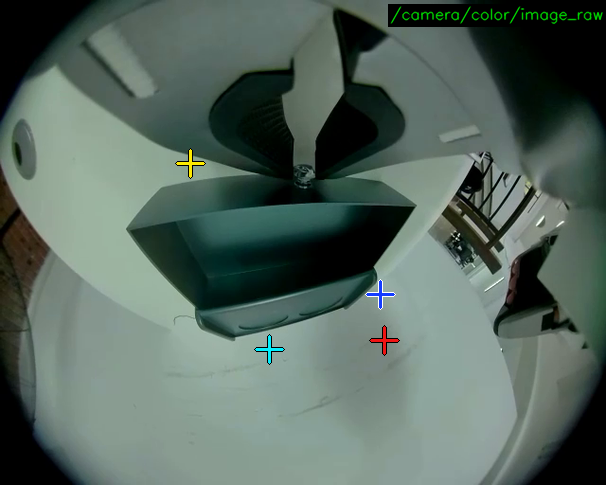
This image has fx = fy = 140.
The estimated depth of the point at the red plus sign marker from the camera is 36.6 cm.
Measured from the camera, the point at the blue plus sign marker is 47.5 cm away.
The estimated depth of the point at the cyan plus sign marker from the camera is 32.9 cm.
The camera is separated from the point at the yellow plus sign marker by 10.4 cm.
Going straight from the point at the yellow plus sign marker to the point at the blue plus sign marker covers 59.9 cm.
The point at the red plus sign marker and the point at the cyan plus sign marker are 35.2 cm apart.
